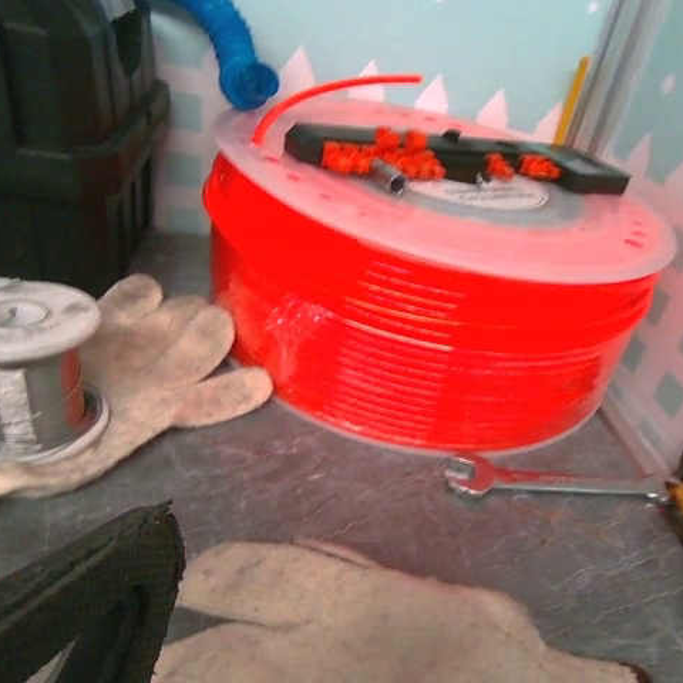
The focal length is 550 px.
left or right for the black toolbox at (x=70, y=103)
Left, I think.
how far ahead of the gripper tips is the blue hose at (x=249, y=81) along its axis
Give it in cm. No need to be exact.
It's 31 cm.
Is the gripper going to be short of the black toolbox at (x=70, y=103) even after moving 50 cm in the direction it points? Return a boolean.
false
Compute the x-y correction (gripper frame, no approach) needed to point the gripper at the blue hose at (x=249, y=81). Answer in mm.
It's 115 mm left and 61 mm up.
